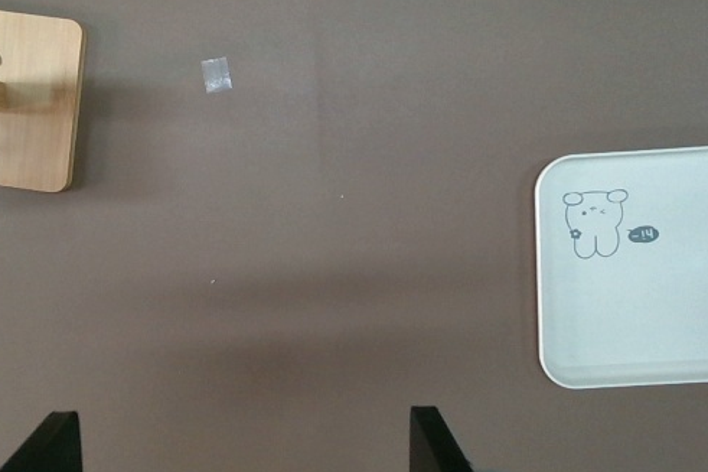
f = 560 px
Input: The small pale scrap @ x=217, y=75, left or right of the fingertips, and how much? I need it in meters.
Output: 0.053 m to the left
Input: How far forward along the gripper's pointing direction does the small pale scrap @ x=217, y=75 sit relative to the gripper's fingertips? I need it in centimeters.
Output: 36.9 cm
